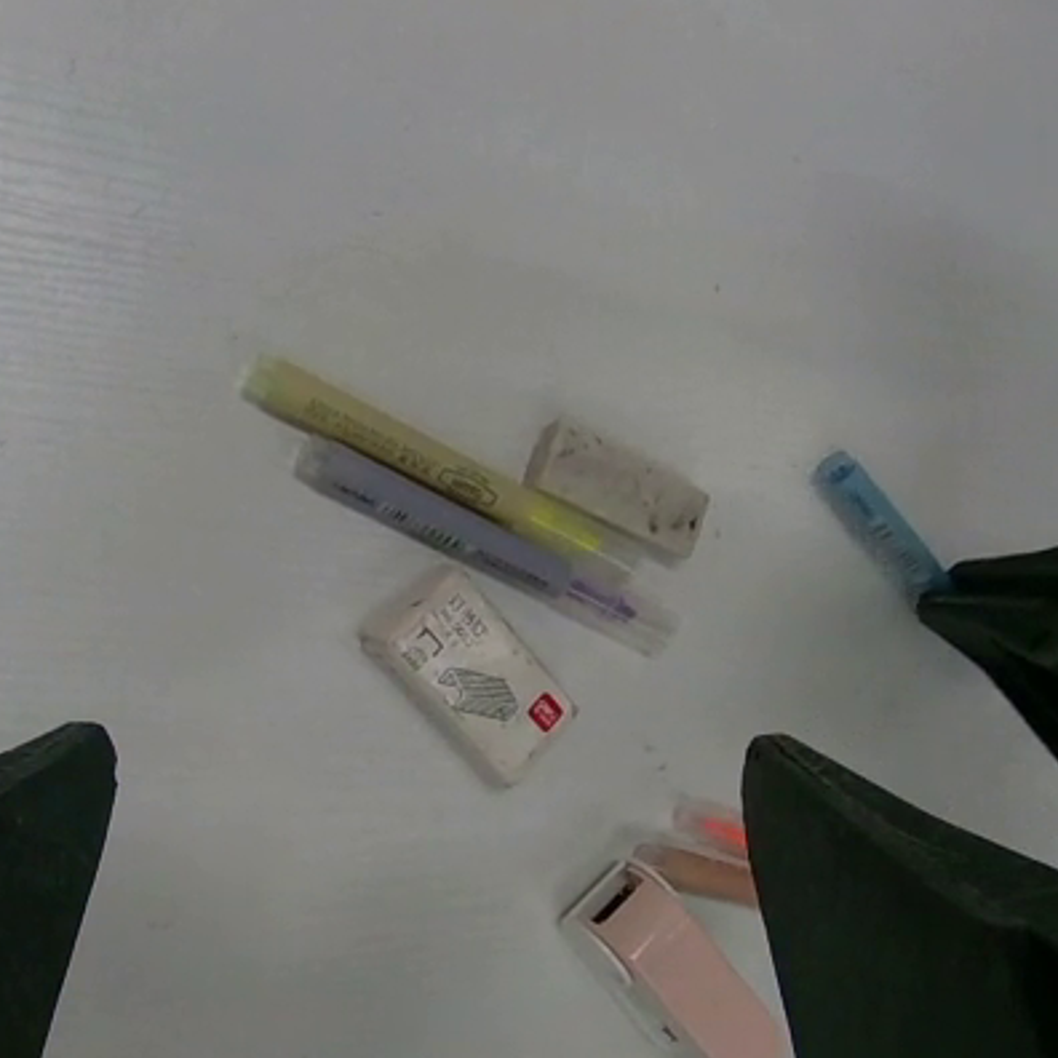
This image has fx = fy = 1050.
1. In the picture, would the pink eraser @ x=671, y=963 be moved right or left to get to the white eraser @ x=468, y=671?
Left.
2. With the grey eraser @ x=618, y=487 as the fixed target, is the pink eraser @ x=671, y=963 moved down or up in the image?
Up.
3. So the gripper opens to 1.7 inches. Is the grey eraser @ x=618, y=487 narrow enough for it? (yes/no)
Yes.
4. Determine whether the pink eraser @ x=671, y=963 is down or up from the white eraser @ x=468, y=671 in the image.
Down.
